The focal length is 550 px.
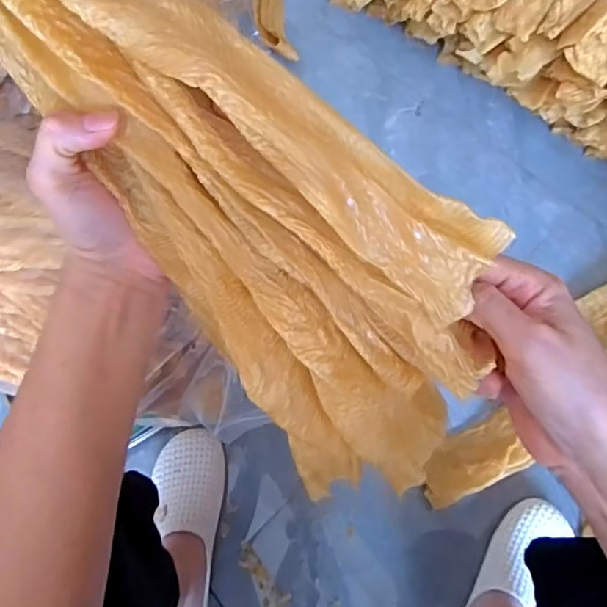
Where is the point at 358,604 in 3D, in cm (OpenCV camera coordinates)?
(6.2, 35.2, 72.4)

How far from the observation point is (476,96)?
0.996 meters

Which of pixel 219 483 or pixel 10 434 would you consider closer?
pixel 10 434

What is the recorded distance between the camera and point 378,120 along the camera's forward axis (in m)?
0.974

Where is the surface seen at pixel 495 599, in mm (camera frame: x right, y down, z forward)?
(209, 318, 675)

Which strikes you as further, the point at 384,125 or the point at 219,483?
the point at 384,125

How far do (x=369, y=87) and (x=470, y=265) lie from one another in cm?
86.7

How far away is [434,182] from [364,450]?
29.54 inches

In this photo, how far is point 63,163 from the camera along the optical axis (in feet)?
0.806

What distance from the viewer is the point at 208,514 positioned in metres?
0.707

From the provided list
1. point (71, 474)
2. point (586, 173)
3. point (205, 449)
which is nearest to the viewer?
point (71, 474)

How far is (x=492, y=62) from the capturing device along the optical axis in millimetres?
845

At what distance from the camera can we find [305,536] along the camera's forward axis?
74.4 cm

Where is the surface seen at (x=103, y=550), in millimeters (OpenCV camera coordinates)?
(-99, 117, 284)

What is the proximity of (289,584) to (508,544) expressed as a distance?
0.267 m

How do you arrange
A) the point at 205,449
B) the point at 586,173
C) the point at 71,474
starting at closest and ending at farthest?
the point at 71,474 < the point at 205,449 < the point at 586,173

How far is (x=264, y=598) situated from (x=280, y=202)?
624 millimetres

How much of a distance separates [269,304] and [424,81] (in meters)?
0.889

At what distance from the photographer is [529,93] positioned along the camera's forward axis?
86.3 cm

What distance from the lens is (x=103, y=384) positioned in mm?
277

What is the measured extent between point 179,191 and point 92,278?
0.071 metres

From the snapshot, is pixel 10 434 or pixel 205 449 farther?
pixel 205 449

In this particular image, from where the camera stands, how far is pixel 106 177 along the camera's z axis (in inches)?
10.49
